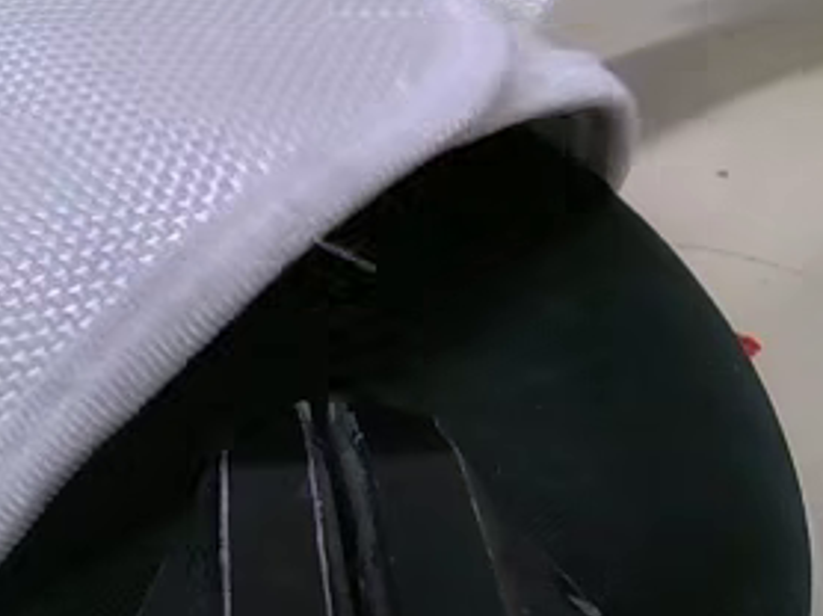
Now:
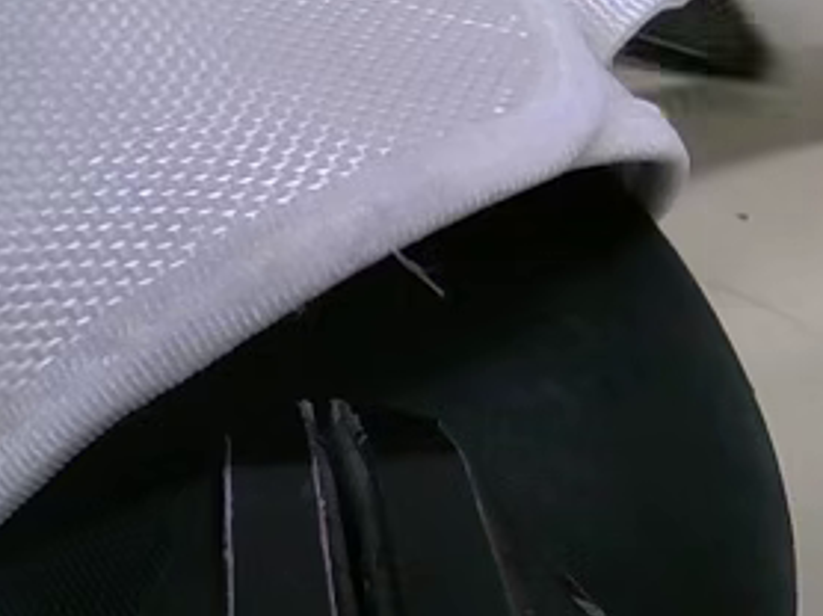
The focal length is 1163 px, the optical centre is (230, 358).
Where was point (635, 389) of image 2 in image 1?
[601, 351]
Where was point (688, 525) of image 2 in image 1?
[677, 480]
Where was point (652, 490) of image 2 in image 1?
[634, 450]
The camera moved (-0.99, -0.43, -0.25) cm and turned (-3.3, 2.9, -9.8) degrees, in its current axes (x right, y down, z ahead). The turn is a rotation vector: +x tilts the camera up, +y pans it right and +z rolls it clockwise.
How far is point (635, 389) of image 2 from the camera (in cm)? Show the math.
Same point in image 1: (601, 351)
Lens distortion: small
With the camera's turn undone = (601, 351) rotated by (3.3, -2.9, 9.8) degrees = (539, 342)
Parallax in x = 539 - 635 = -96 px
Pixels from centre = 539 - 230 = 309 px
Depth = (focal length · move right - pixels from centre · move ahead) / parallax = (1163 · (-0.99) - 309 · (-0.25)) / (-96) = (-1151.37 - (-77.25)) / (-96) = -1074.12 / (-96) = 11.2 cm
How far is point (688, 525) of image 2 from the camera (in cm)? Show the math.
Same point in image 1: (677, 480)
Lens distortion: small
With the camera's turn undone = (677, 480) rotated by (3.3, -2.9, 9.8) degrees = (588, 479)
Parallax in x = 588 - 688 = -100 px
Pixels from centre = 588 - 230 = 358 px
Depth = (focal length · move right - pixels from centre · move ahead) / parallax = (1163 · (-0.99) - 358 · (-0.25)) / (-100) = (-1151.37 - (-89.5)) / (-100) = -1061.87 / (-100) = 10.6 cm
